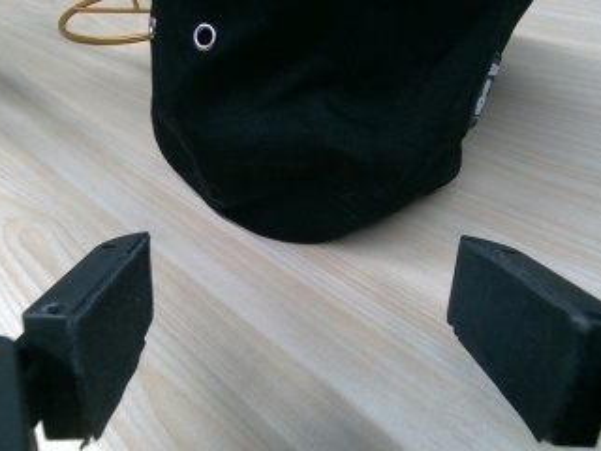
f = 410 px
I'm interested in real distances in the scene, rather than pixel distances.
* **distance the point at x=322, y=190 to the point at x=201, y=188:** 6.2 cm
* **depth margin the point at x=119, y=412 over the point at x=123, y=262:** 5.6 cm
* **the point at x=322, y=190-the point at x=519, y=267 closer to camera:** the point at x=519, y=267
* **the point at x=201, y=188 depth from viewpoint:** 19.0 cm
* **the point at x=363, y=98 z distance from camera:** 14.6 cm
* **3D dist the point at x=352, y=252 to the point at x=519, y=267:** 9.6 cm
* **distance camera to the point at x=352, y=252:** 17.7 cm
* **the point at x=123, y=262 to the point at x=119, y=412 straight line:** 8.4 cm
